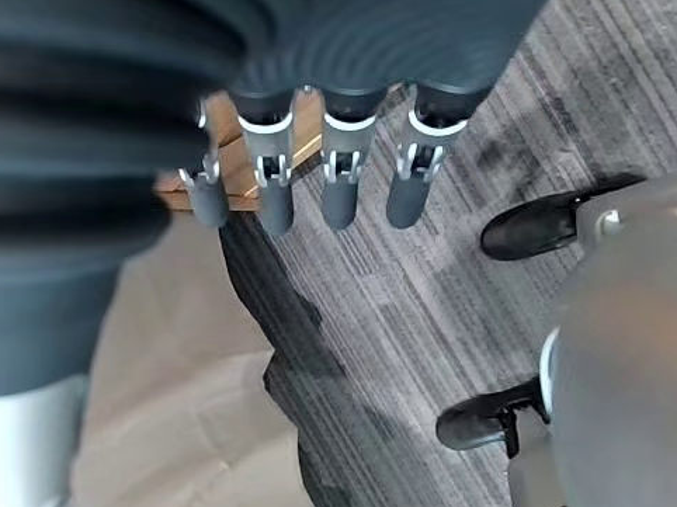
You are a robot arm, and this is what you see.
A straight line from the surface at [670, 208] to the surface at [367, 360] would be 0.438 metres long.
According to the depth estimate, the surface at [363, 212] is 0.661 metres from the camera.
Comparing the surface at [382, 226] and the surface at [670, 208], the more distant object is the surface at [382, 226].
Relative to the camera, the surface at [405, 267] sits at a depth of 0.656 metres.
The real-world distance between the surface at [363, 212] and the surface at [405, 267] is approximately 0.100 metres.
